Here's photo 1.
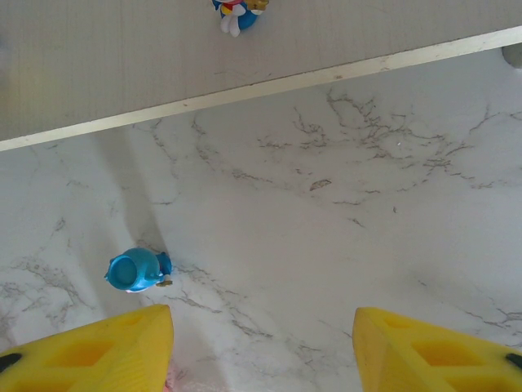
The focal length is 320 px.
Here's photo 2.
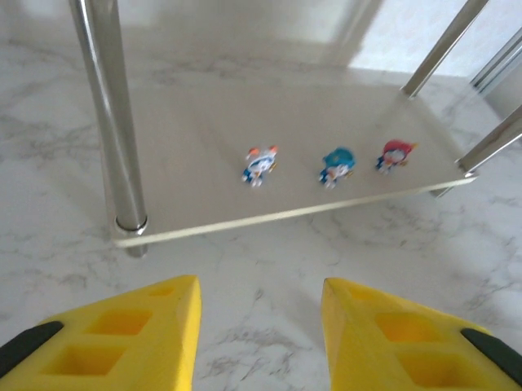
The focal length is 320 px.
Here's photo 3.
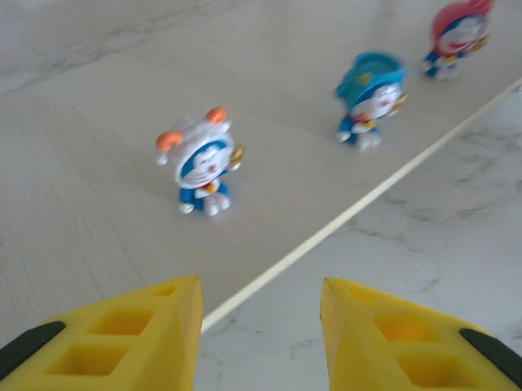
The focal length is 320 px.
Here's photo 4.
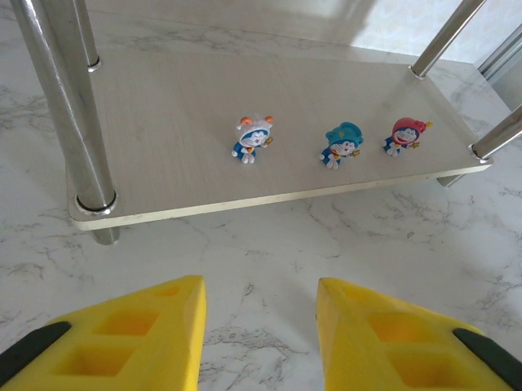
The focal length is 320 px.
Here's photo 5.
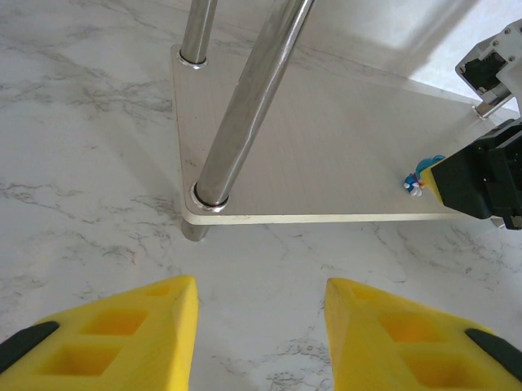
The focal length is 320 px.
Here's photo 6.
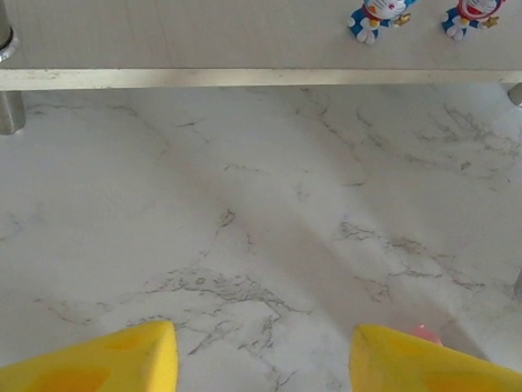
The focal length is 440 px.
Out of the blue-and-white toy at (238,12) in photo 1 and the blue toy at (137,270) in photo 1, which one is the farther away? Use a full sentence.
Checking the blue-and-white toy at (238,12) in photo 1 against the blue toy at (137,270) in photo 1, the farther from the camera turns out to be the blue toy.

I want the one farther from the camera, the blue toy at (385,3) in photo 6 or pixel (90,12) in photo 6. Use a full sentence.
Of the blue toy at (385,3) in photo 6 and pixel (90,12) in photo 6, the more remote from the camera is the blue toy at (385,3) in photo 6.

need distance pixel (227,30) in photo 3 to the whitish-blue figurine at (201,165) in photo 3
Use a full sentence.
The actual distance between pixel (227,30) in photo 3 and the whitish-blue figurine at (201,165) in photo 3 is close to 16.9cm.

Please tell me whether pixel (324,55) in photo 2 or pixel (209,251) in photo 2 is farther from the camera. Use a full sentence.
Comparing pixel (209,251) in photo 2 and pixel (324,55) in photo 2, the more distant object is pixel (324,55) in photo 2.

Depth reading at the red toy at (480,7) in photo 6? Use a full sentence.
The red toy at (480,7) in photo 6 is at a depth of 30.8cm.

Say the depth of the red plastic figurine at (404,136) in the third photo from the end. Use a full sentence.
Relative to the camera, the red plastic figurine at (404,136) in the third photo from the end sits at a depth of 34.6cm.

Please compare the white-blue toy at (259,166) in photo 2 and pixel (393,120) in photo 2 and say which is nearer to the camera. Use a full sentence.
Of the white-blue toy at (259,166) in photo 2 and pixel (393,120) in photo 2, the one in front from the camera's view is the white-blue toy at (259,166) in photo 2.

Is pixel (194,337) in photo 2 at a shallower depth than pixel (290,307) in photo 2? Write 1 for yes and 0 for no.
1

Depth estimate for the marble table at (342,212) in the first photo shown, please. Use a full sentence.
The marble table at (342,212) in the first photo shown appears at a camera distance of 20.6cm.

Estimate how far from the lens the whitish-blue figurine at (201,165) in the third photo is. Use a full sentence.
Measured from the camera, the whitish-blue figurine at (201,165) in the third photo is 12.8cm away.

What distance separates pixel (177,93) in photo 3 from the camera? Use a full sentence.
Pixel (177,93) in photo 3 is at a depth of 20.7cm.

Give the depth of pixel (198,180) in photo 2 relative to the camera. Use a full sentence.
Looking through the camera, pixel (198,180) in photo 2 is about 33.8cm away.

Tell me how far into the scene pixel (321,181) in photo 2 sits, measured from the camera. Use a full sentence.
Relative to the camera, pixel (321,181) in photo 2 sits at a depth of 37.9cm.

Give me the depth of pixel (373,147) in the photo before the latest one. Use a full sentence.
Pixel (373,147) in the photo before the latest one has a depth from the camera of 35.3cm.

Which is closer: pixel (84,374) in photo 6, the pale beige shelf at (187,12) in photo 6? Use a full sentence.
Comparing pixel (84,374) in photo 6 and the pale beige shelf at (187,12) in photo 6, the smaller distance from the camera belongs to pixel (84,374) in photo 6.

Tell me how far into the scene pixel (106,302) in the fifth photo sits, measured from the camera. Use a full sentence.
From where the picture was taken, pixel (106,302) in the fifth photo is about 7.4cm away.

